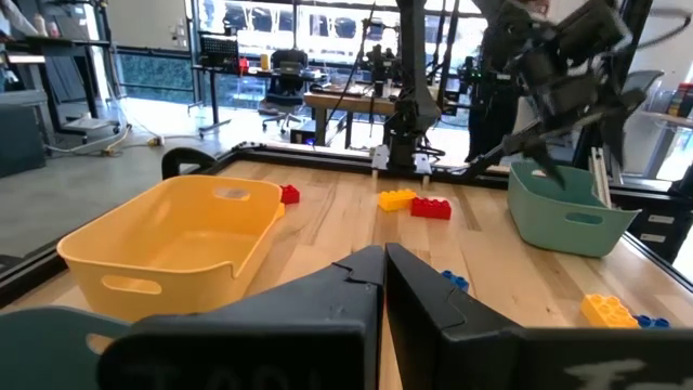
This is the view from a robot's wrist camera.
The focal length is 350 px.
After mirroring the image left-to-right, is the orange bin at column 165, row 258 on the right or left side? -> Right.
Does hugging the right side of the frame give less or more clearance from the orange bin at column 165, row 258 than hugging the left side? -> More.
